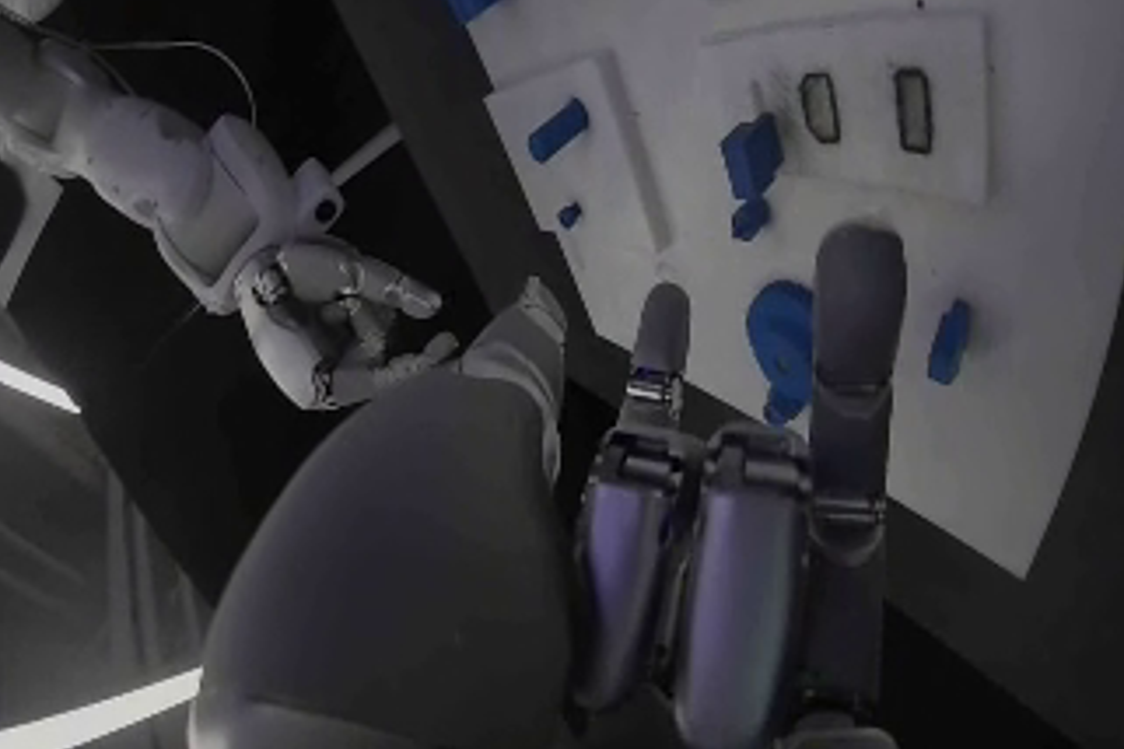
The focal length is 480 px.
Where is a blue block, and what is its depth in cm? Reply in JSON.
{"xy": [754, 155], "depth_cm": 16.3}
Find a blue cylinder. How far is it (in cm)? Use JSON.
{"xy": [565, 124], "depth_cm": 25.4}
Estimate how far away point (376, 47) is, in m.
0.49
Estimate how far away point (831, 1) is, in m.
0.12
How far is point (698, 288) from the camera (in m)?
0.29
